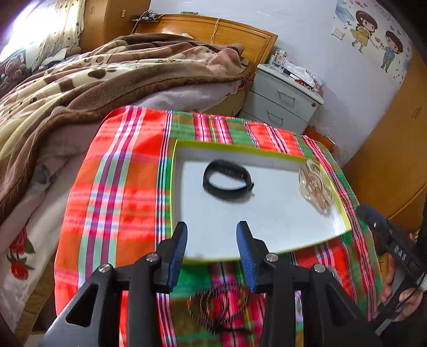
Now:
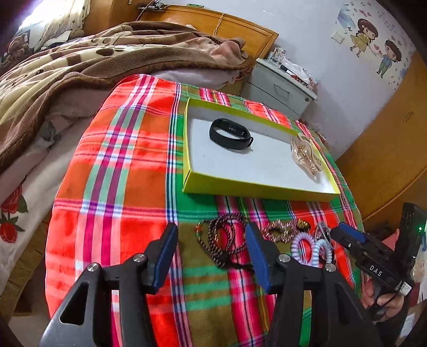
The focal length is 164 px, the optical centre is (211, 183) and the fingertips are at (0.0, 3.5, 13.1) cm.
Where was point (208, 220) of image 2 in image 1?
[200, 292]
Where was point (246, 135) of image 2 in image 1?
[247, 178]
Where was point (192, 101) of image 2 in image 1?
[181, 142]
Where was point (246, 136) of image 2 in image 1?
[246, 179]
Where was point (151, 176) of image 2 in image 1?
[139, 248]
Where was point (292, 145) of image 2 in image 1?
[300, 175]
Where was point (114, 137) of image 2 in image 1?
[98, 199]
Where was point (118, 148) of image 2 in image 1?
[103, 214]
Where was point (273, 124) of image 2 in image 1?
[279, 155]
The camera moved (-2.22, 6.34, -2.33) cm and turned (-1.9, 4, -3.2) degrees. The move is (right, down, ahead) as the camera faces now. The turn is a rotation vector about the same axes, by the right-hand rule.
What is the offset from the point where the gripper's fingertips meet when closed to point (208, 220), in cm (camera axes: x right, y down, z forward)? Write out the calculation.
In image 1: (200, 292)
Lens distortion: too large to triangulate
Depth ≈ 15.8 cm
Right of the camera = (x - centre x) × depth / focal length = (208 - 211) × 15.8 / 164 = -0.3 cm
Down from the camera = (y - centre y) × depth / focal length = (220 - 183) × 15.8 / 164 = 3.6 cm
Offset = (right, down, depth) - fingertips = (-0.3, 3.6, 15.8) - (0.0, 3.5, 13.1) = (-0.3, 0.1, 2.7) cm
Between the fingers? no
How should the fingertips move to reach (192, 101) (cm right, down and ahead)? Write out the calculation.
In image 1: (181, 142)
Lens distortion: too large to triangulate
Depth ≈ 23.0 cm
Right of the camera ≈ -2.9 cm
Down from the camera ≈ -12.7 cm
Offset = (right, down, depth) - fingertips = (-2.9, -12.7, 23.0) - (0.0, 3.5, 13.1) = (-2.9, -16.2, 9.9) cm
Between the fingers? no
